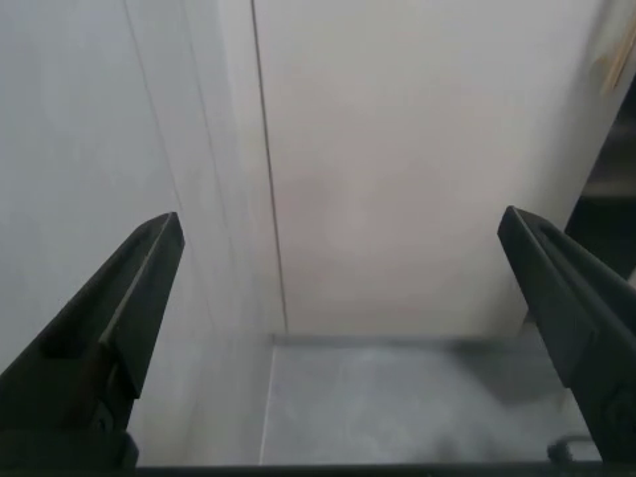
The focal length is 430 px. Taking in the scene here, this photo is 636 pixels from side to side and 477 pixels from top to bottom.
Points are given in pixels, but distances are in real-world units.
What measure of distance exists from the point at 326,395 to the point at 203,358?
0.43 m

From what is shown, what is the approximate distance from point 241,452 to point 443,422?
358 mm

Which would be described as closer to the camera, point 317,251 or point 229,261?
point 229,261

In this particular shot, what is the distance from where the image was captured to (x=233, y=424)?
51.9 centimetres

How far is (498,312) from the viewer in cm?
71.5

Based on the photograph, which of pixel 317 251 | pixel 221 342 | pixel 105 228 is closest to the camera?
pixel 105 228

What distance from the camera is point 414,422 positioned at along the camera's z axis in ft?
2.42

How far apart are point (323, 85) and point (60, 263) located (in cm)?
35.6

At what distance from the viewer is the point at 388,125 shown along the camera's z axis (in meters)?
0.49

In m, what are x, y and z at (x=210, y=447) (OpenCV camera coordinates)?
(-0.108, 0.208, 0.425)

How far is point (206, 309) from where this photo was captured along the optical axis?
399 mm

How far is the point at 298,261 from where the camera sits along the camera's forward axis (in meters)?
0.65

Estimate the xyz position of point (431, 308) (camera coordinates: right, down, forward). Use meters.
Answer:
(0.185, 0.114, 0.712)

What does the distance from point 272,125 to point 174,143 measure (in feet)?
0.70

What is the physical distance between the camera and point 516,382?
795 mm

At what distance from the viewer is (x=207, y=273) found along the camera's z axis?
1.310 ft

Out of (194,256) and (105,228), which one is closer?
(105,228)

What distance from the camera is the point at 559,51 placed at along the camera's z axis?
0.44 metres

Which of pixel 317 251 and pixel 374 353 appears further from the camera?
pixel 374 353

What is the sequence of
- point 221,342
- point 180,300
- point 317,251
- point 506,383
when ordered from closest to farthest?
point 180,300 < point 221,342 < point 317,251 < point 506,383

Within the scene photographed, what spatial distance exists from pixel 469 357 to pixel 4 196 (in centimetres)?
82.3

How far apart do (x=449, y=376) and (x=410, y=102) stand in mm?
537

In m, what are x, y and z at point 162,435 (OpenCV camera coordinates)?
(-0.114, 0.144, 0.312)
